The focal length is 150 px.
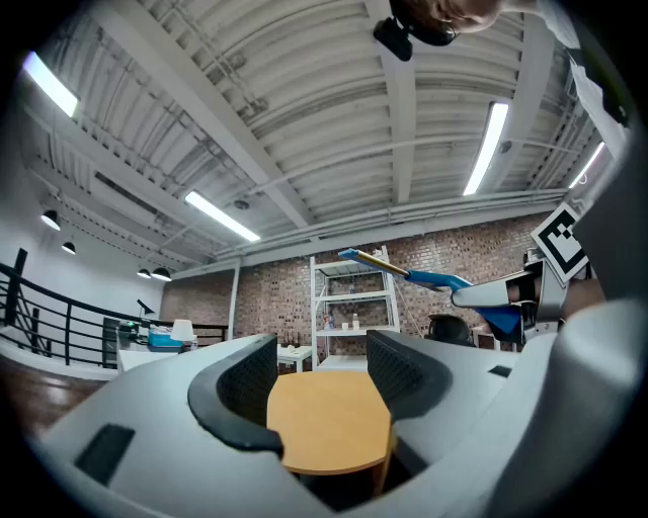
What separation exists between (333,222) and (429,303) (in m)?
1.947

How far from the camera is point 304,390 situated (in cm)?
81.0

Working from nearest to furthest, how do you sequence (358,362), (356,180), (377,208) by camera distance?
(358,362)
(356,180)
(377,208)

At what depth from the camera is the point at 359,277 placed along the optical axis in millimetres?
2498

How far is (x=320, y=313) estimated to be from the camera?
8.186 ft

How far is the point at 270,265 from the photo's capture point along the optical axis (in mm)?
3284

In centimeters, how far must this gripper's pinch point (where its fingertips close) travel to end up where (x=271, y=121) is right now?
199.4

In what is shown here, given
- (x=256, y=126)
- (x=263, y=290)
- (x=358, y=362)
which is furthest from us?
(x=263, y=290)

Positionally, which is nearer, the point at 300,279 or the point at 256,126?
the point at 256,126

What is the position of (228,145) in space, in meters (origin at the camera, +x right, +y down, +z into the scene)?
(-0.922, -1.091, 1.133)

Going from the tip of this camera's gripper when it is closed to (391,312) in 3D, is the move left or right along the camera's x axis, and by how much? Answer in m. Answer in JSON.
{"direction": "right", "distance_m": 0.990}

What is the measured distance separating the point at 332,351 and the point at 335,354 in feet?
0.221

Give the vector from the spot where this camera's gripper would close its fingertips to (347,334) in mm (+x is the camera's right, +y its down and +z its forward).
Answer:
(266, 829, 1524)

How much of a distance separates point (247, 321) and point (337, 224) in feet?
9.096

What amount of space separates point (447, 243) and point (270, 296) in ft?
11.297

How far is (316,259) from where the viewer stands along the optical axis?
294.1cm

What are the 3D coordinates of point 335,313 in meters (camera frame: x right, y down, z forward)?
(0.192, 0.910, 2.413)

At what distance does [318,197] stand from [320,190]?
6.32 inches

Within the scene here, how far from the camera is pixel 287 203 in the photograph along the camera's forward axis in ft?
6.686

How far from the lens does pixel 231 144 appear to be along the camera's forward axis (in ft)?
3.710

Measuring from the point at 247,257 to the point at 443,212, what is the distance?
169.00 inches

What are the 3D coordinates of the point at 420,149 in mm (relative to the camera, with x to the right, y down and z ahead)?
(1280, -1441, 1568)

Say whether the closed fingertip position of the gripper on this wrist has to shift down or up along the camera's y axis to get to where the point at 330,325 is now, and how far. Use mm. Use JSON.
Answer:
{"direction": "down", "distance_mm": 839}

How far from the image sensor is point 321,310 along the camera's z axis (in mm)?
2507

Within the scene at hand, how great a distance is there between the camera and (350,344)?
7.032 ft

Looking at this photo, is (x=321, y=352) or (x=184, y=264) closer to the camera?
(x=321, y=352)

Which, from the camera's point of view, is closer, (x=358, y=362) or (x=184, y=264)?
(x=358, y=362)
